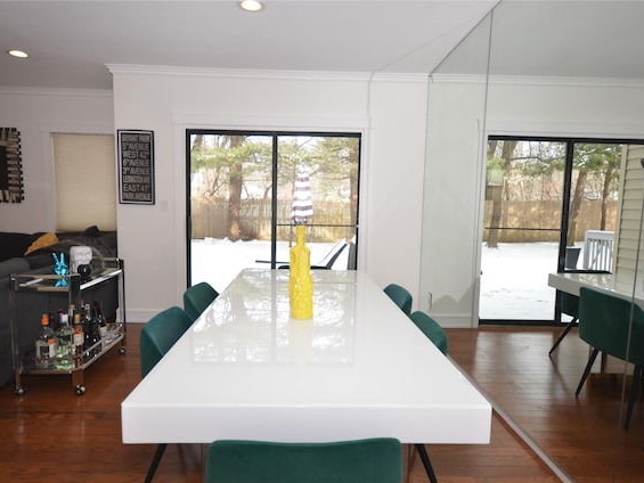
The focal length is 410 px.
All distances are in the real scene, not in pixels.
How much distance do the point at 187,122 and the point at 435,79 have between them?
247 cm

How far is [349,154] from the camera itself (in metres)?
4.26

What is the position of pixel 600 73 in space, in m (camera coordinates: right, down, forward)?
(1.17, -0.71, 1.75)

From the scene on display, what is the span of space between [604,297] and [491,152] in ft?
4.27

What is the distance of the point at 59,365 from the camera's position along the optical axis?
259 cm

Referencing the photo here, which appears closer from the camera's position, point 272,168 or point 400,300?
point 400,300

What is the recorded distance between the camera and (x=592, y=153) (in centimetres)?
182

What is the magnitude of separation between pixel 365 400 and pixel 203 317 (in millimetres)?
879

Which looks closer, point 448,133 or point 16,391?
point 16,391

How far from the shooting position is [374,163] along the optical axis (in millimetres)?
4200

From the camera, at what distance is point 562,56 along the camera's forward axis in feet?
6.57

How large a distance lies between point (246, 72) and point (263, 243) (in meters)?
1.72

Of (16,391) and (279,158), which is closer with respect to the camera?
(16,391)

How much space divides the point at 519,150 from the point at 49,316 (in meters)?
3.09

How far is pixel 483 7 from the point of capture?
272 cm

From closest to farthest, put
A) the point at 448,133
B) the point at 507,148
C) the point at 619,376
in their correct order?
the point at 619,376
the point at 507,148
the point at 448,133

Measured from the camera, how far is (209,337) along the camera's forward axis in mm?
1379

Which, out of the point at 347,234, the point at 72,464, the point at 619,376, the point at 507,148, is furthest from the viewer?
the point at 347,234

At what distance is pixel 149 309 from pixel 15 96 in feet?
10.2

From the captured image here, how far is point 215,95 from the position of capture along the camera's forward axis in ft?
13.2

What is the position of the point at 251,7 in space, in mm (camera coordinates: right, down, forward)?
(-472, -1561, 2705)

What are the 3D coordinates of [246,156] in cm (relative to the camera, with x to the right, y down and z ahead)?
(-78, -88, 420)

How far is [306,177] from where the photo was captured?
4247 millimetres
